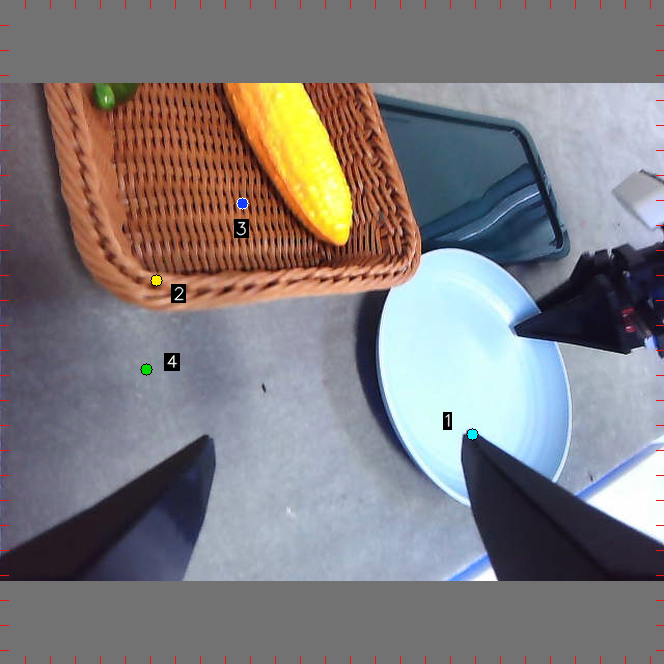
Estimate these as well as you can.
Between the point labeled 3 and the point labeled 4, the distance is 0.124 m.
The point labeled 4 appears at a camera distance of 0.259 m.
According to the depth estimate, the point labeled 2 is 0.208 m from the camera.
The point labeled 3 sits 0.310 m from the camera.
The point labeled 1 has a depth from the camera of 0.119 m.
